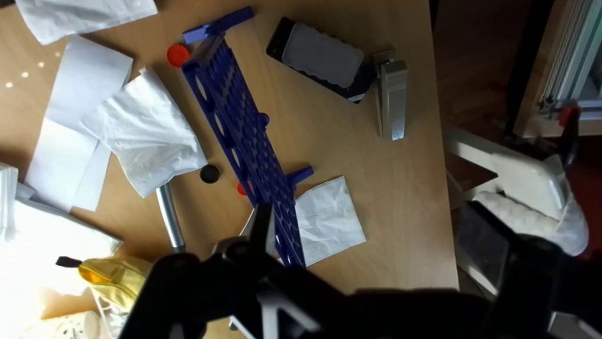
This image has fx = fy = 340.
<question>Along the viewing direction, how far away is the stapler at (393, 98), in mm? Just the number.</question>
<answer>501</answer>
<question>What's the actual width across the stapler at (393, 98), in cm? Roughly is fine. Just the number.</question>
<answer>4</answer>
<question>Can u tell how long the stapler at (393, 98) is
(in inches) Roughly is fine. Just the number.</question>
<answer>5</answer>
